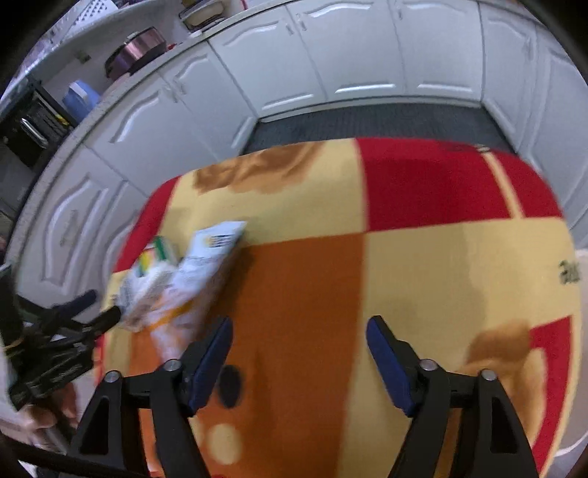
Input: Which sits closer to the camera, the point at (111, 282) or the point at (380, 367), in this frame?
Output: the point at (380, 367)
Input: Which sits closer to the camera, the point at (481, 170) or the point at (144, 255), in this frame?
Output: the point at (481, 170)
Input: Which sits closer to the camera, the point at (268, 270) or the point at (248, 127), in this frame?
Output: the point at (268, 270)
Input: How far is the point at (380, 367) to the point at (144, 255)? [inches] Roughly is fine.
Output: 9 inches
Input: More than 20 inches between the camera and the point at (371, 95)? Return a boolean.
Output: true
